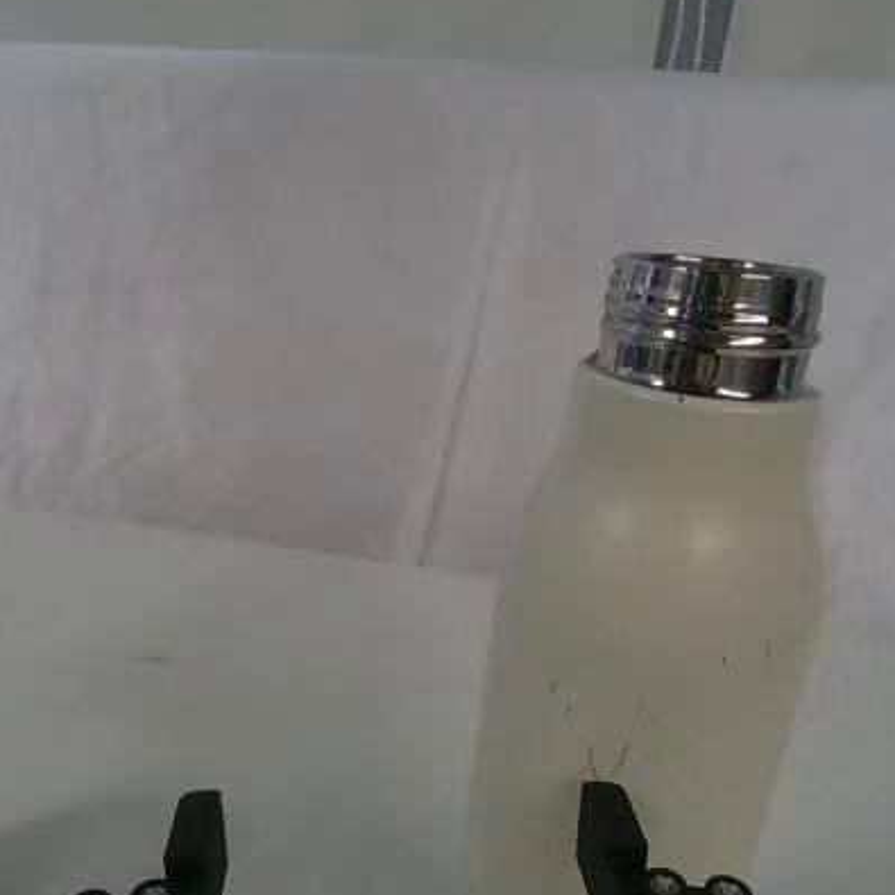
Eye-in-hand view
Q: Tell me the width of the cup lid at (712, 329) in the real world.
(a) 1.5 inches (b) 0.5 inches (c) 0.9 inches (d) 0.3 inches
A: c
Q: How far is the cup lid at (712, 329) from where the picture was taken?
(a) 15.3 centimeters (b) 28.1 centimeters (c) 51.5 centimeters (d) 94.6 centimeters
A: a
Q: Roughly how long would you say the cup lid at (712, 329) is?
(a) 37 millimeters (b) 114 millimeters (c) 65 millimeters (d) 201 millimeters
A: a
